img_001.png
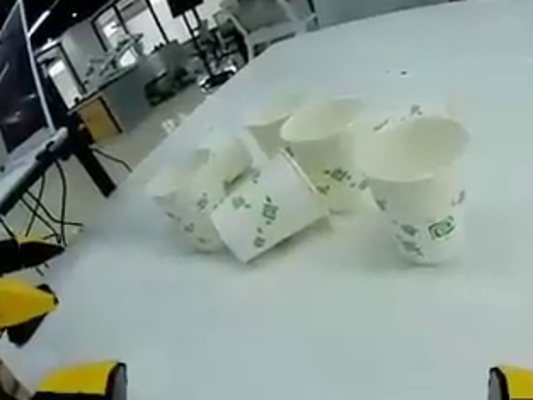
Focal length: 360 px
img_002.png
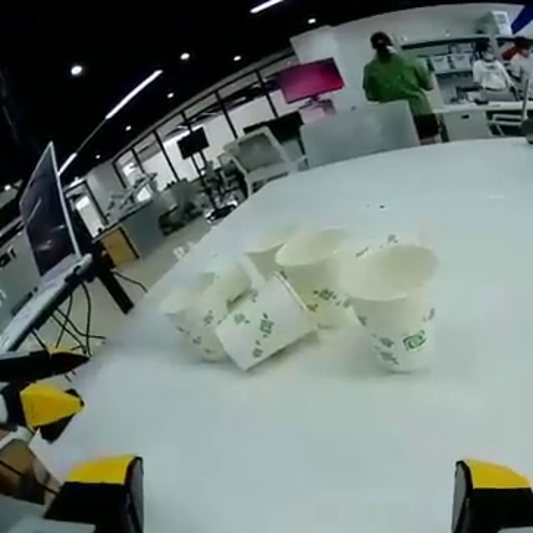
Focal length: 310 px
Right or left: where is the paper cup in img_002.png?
right
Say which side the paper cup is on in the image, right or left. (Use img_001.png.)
right
